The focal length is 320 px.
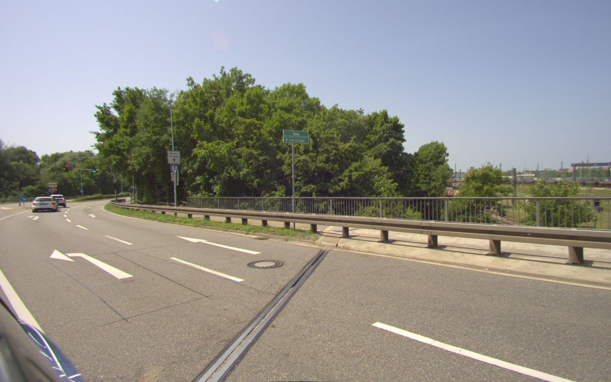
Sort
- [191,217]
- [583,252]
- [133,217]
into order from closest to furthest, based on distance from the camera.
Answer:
1. [583,252]
2. [191,217]
3. [133,217]

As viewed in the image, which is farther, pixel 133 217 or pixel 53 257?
pixel 133 217

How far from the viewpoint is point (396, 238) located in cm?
888

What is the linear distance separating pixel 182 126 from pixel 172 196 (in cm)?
1107

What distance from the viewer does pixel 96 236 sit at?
1212 cm

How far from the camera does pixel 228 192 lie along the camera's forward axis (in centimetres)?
2104

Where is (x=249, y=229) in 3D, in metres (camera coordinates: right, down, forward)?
(-1.91, 1.45, 11.97)

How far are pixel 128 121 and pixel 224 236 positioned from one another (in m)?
26.7

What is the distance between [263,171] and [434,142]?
181ft

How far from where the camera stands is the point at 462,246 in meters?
7.45

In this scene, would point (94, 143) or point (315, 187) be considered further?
point (94, 143)

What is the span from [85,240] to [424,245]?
11109 millimetres

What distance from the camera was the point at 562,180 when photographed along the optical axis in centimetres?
1997

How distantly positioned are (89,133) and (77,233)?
91.9ft

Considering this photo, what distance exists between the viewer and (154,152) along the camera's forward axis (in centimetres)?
2791

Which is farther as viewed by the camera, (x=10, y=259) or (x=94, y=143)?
(x=94, y=143)

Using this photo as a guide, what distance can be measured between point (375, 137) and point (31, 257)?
159 ft

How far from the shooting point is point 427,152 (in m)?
65.9

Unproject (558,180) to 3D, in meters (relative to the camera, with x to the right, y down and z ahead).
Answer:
(16.30, -0.55, 20.05)

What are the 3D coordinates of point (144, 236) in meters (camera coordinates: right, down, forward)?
(-5.92, 1.70, 12.02)

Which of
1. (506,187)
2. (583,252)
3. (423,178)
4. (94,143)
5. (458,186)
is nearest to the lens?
(583,252)

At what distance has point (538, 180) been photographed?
20117 millimetres

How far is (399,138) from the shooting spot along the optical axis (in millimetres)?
52175
